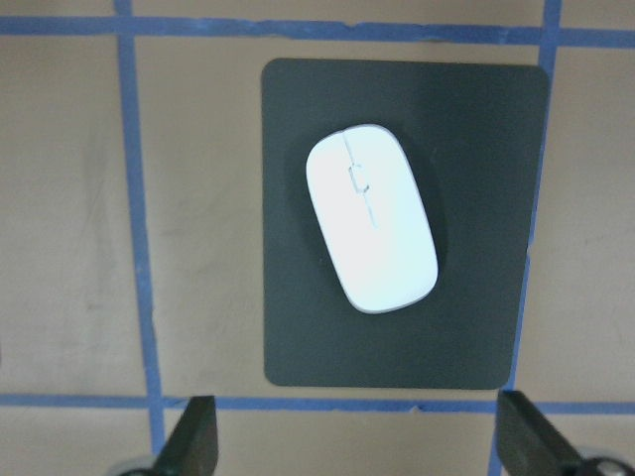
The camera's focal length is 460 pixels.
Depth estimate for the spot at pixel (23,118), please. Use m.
0.265m or so.
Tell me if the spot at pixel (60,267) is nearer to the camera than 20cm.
No
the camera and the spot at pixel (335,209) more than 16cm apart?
Yes
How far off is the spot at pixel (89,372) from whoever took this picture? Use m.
Roughly 0.305m.
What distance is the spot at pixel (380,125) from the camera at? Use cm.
The depth is 26.9cm.
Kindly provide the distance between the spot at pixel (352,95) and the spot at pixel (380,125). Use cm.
About 2.3cm.
